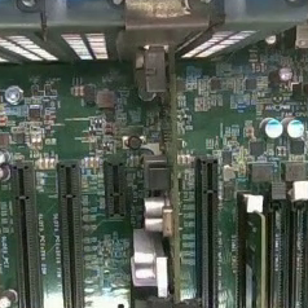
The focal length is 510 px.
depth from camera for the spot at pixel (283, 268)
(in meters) 0.239
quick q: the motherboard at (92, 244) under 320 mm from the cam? Yes.
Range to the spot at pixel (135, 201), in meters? 0.234
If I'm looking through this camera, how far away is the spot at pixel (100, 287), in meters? 0.237
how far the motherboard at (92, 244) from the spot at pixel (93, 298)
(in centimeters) 2.6
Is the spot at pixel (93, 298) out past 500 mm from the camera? No.
